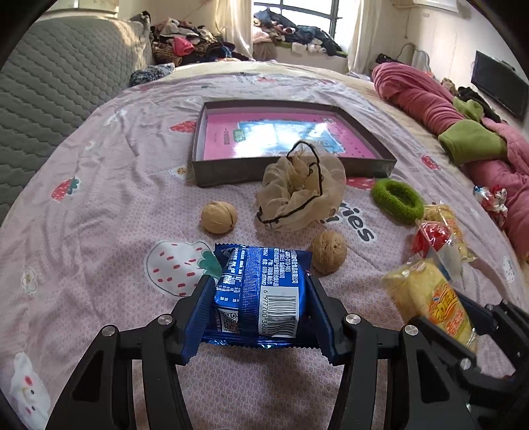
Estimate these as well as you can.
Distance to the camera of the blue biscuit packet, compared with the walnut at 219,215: closer.
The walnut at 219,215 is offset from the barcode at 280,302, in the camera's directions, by 47 millimetres to the left, 51 millimetres up and 74 millimetres forward.
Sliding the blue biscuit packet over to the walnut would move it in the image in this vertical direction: up.
